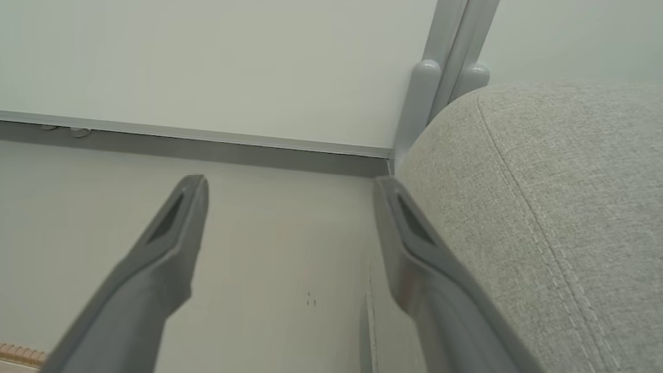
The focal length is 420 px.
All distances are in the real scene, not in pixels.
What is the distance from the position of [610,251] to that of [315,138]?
50.9cm

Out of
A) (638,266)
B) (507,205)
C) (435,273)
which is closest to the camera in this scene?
(435,273)

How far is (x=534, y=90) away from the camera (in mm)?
324

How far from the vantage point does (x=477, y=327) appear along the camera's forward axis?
0.238 ft

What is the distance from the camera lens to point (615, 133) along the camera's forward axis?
0.266m

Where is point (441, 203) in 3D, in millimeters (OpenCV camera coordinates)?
(73, 11, 292)

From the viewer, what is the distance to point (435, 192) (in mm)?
305

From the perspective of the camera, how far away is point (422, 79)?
0.602 meters

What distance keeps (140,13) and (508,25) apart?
503 mm

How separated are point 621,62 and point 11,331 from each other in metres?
0.859

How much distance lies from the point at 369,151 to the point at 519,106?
0.397m

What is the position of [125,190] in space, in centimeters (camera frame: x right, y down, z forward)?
(-33.4, 0.9, 63.8)

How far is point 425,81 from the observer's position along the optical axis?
603 mm

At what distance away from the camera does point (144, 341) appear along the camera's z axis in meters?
0.070

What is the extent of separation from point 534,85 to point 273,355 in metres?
0.382

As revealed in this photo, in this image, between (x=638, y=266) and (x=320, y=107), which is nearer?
(x=638, y=266)

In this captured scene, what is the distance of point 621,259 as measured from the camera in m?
0.201

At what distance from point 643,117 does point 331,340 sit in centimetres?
37.9

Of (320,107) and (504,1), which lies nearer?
(504,1)

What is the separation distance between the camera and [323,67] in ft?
1.961

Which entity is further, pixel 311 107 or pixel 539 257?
pixel 311 107

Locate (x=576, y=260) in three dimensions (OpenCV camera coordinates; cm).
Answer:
(11.2, 3.4, 20.8)

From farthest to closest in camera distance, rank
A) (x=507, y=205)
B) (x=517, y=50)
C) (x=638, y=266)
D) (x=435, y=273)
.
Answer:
(x=517, y=50), (x=507, y=205), (x=638, y=266), (x=435, y=273)
